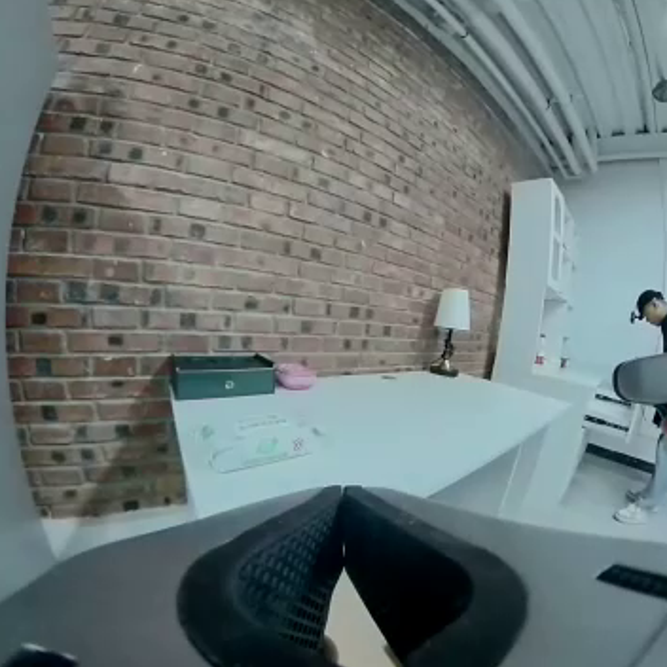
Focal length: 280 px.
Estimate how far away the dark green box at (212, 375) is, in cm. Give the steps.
Real size: about 25.8 cm
Endpoints: (171, 378), (275, 373)
Size in pixels = sqrt((275 - 171)^2 + (378 - 373)^2) = 104 px
Distance from the camera = focal length * real size / size in pixels = 280 * 25.8 / 104 = 69.5 cm
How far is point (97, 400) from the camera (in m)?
0.610
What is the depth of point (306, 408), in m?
0.690
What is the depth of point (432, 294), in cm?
137.1
